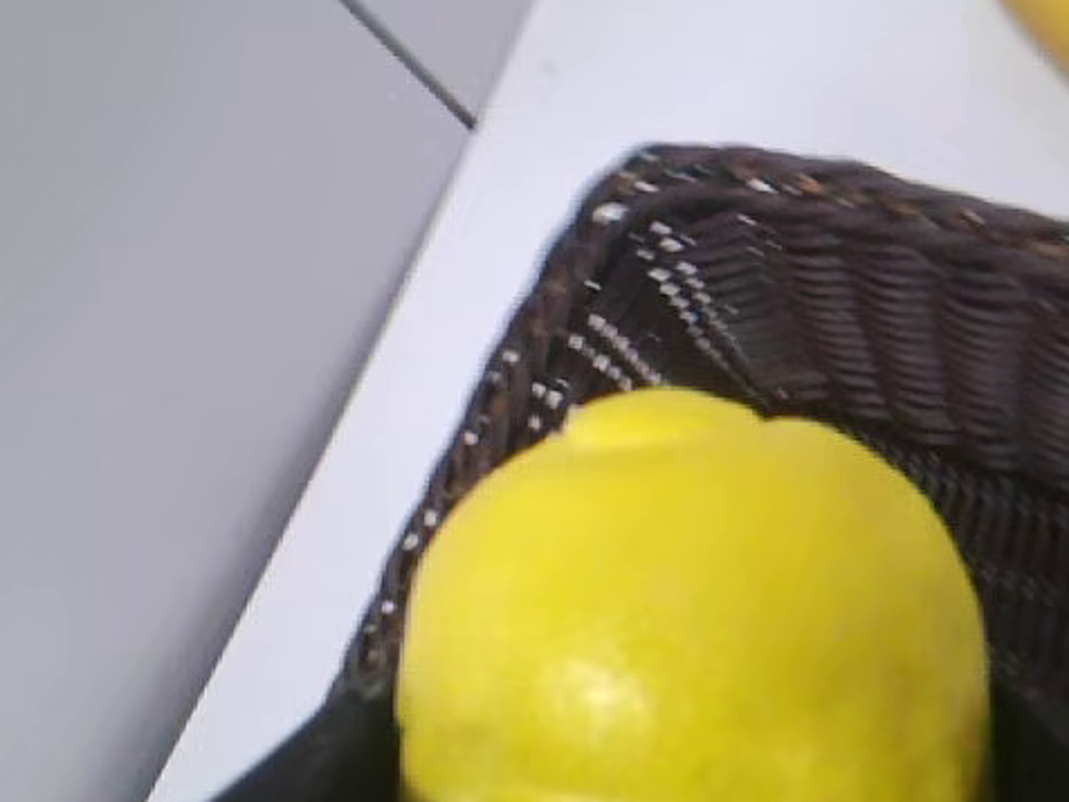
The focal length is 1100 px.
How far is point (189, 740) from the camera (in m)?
0.431
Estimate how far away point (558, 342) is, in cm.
33.2
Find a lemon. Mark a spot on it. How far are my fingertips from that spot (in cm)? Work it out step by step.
Where the fingertips would meet: at (700, 765), depth ≈ 12.0 cm
Lemon: at (697, 726), depth ≈ 9.0 cm
Forward = object depth - fingertip depth = 9.0 - 12.0 = -3.0 cm
Right of the fingertips ≈ -0.1 cm
Down from the fingertips ≈ -1.1 cm
Total distance = √(forward² + right² + down²) = √((-3.0)² + (-0.1)² + (-1.1)²) = 3.2 cm
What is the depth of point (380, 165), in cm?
49.4
